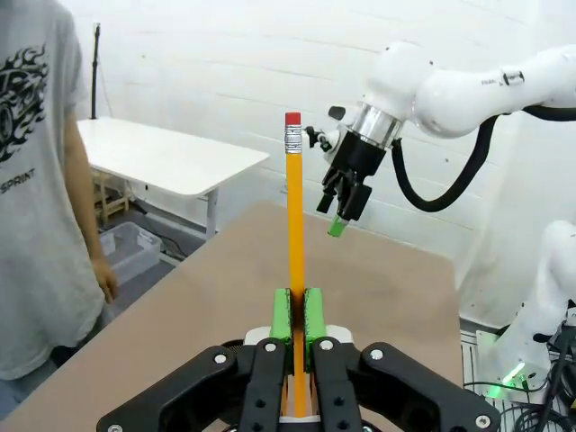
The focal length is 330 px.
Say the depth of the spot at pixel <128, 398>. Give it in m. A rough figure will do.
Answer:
0.4 metres
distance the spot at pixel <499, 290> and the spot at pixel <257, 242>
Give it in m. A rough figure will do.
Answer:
1.6 metres
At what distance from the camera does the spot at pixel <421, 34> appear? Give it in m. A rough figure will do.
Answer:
1.3 metres
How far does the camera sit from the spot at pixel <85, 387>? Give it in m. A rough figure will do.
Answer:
0.4 metres
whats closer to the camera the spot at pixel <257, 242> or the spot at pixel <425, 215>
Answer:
the spot at pixel <257, 242>
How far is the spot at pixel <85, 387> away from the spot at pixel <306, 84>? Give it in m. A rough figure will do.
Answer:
1.6 metres
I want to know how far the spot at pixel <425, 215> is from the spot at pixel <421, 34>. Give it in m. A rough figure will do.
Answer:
0.9 metres
